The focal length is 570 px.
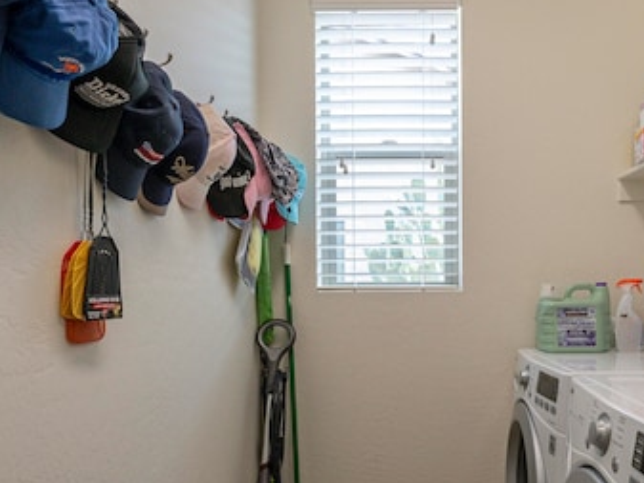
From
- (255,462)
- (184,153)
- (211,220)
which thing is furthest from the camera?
(255,462)

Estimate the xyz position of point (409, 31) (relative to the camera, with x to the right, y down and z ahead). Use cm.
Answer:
(36, -81, 230)

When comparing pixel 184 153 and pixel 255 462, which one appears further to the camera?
pixel 255 462

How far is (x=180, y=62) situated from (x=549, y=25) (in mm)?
1416

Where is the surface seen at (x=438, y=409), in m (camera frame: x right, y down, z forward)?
(0.45, 0.65, 2.10)

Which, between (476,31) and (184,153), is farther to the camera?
(476,31)

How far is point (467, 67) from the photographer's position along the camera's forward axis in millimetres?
2218

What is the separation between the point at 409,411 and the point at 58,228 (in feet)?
4.95

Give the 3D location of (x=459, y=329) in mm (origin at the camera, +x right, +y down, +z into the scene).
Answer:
(531, 338, 2118)

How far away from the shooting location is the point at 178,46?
156 centimetres

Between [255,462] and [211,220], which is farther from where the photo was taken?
[255,462]

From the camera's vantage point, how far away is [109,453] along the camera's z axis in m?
1.10

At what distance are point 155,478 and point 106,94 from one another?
815 mm

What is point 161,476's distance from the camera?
51.9 inches

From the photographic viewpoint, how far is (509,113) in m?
2.17

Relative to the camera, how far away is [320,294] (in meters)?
2.23

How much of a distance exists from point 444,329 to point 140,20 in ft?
4.60

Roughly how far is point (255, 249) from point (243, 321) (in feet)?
0.85

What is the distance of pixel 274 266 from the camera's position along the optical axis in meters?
2.26

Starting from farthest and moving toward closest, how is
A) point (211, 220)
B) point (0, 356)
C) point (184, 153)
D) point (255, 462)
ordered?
point (255, 462), point (211, 220), point (184, 153), point (0, 356)

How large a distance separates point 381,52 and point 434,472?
164cm

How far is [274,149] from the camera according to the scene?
1.94 metres

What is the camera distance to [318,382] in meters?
2.19
